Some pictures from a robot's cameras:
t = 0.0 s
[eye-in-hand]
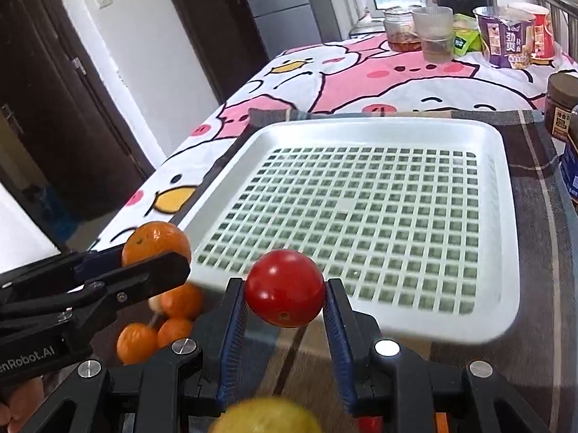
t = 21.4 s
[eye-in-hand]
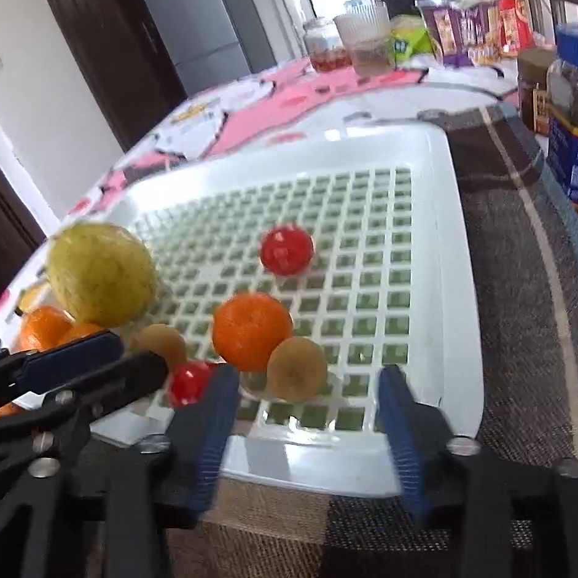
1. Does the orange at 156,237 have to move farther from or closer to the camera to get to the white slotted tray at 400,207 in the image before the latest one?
Farther.
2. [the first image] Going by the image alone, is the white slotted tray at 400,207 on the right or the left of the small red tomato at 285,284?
Right.
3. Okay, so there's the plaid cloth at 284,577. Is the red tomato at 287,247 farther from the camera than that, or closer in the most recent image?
Farther.
